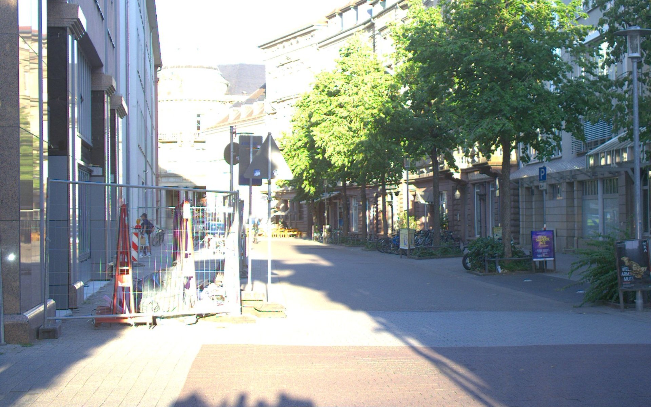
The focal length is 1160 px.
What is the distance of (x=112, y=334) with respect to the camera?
15.4m

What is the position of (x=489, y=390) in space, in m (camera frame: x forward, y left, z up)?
(10.75, -1.53, -1.76)

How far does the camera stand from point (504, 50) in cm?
3718

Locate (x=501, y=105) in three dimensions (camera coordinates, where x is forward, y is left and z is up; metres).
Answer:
(33.59, -5.16, 2.70)

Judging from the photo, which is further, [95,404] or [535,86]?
[535,86]

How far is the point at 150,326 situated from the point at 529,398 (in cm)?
788

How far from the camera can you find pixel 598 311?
69.6ft

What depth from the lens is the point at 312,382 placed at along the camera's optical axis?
11225 mm

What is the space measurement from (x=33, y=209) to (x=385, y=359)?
16.3ft

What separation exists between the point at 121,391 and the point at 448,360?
3956 mm

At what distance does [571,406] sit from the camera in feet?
32.1

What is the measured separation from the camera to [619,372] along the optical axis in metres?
11.7

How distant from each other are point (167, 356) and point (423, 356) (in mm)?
2948

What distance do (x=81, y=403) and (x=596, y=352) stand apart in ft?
21.1

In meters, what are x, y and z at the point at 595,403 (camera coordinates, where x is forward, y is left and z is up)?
(9.89, -2.32, -1.73)

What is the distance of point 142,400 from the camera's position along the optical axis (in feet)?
33.3

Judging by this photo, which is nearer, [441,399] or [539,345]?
[441,399]

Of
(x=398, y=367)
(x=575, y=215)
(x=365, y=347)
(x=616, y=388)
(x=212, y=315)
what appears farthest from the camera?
(x=575, y=215)

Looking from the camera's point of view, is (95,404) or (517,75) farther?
(517,75)

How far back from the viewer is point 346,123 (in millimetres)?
63492

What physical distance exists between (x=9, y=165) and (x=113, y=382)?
428 centimetres

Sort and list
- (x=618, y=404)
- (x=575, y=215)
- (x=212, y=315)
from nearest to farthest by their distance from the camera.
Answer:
1. (x=618, y=404)
2. (x=212, y=315)
3. (x=575, y=215)

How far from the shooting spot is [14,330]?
47.0ft
